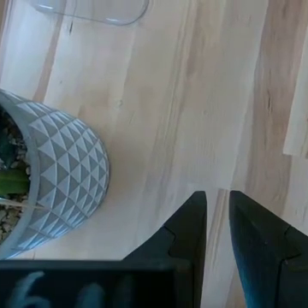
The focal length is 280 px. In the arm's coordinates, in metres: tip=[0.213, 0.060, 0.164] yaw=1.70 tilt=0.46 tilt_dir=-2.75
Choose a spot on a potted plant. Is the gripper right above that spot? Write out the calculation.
Potted plant: at (13, 192)
Going straight down, the gripper lands at: (226, 191)
Offset right in the picture ~ -0.135 m
Offset up in the picture ~ 0.001 m
Picture right, in the arm's axes = (cos(yaw), sin(yaw)) = (cos(1.70), sin(1.70)) = (-0.129, 0.992)
Picture up, in the arm's axes = (-sin(yaw), cos(yaw)) = (-0.992, -0.129)
Move = offset right * picture right + offset up * picture up = -0.135 * (-0.129, 0.992) + 0.001 * (-0.992, -0.129) = (0.016, -0.134) m
New position = tip + move = (0.213, 0.060) + (0.016, -0.134) = (0.229, -0.074) m
Length of the move = sqrt(0.016**2 + (-0.134)**2) = 0.135 m
Lined up (within 0.02 m)? 0.135 >= 0.02, so no
